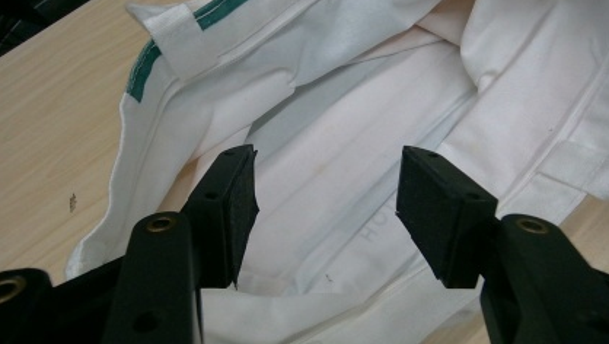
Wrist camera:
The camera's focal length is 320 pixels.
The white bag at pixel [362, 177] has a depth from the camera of 0.223 m.
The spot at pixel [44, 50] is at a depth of 0.331 m.
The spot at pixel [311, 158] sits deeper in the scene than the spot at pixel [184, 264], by 0.173 m.
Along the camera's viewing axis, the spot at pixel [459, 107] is 0.223 m out.
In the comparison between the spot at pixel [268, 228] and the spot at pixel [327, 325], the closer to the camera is the spot at pixel [327, 325].
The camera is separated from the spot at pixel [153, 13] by 0.159 m.
